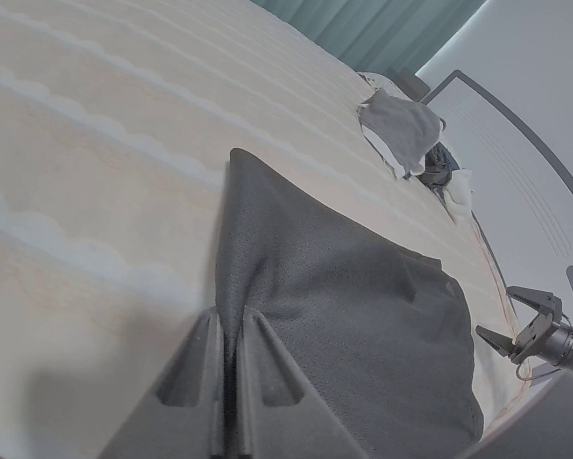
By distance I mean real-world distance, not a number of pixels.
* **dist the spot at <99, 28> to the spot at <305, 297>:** 28.5 centimetres.
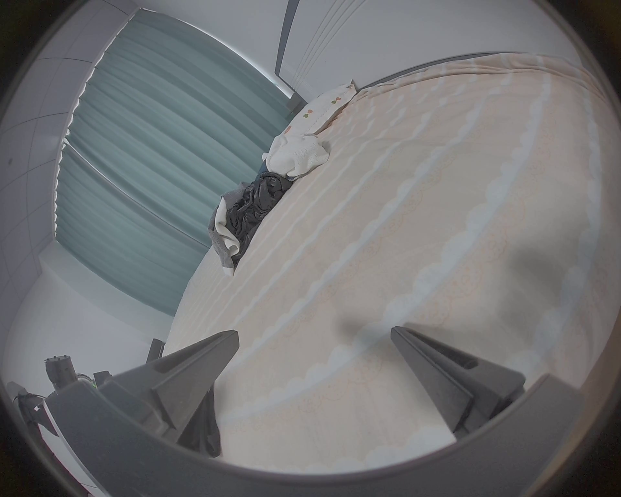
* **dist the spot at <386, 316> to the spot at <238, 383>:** 21.6 centimetres.
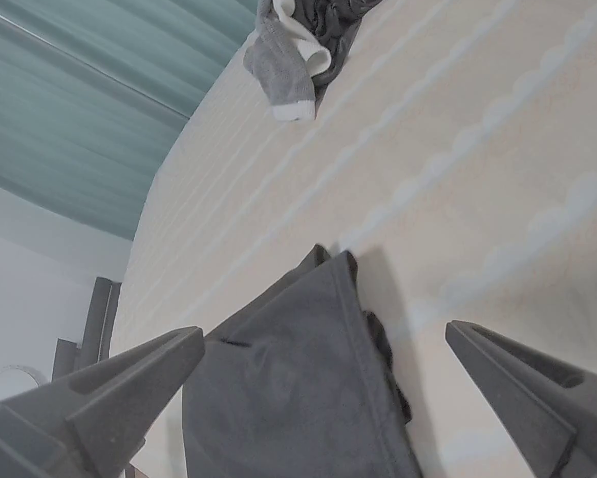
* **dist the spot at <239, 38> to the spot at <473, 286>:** 164.9 centimetres.
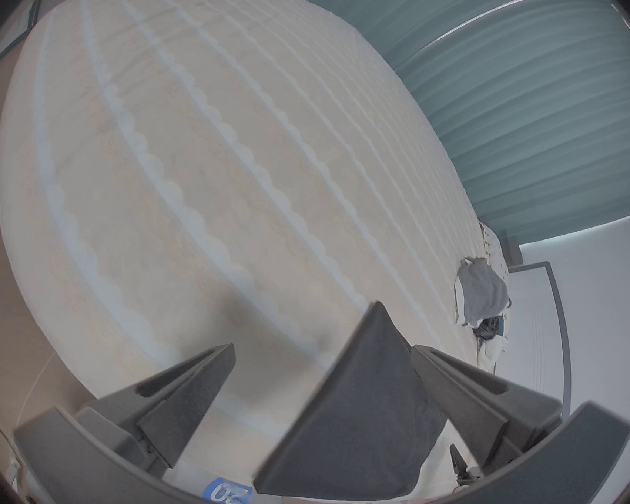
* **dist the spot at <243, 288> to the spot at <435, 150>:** 90.2 centimetres.
